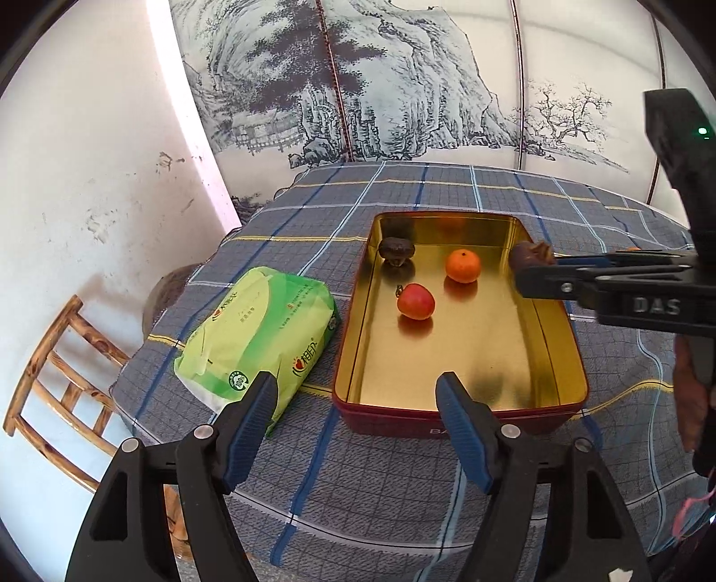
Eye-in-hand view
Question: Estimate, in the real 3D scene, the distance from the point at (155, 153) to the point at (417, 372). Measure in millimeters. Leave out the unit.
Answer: 988

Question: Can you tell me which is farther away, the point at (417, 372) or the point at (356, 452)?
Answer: point at (417, 372)

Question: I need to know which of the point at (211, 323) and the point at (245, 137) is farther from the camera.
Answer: point at (245, 137)

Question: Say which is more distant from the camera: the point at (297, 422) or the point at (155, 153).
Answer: point at (155, 153)

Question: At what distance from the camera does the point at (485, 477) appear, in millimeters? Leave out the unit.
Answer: 60

